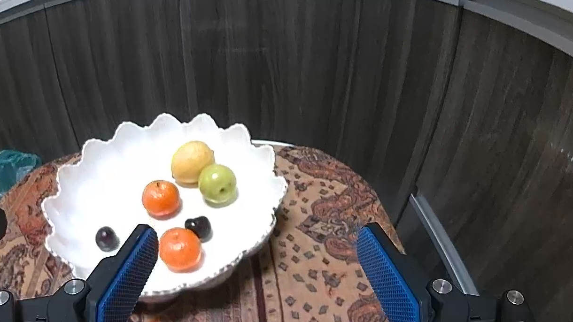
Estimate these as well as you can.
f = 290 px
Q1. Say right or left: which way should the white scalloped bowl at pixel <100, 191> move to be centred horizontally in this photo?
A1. Right.

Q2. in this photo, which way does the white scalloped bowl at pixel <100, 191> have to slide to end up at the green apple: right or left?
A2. Right.

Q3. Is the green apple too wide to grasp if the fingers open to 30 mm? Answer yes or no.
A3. Yes.

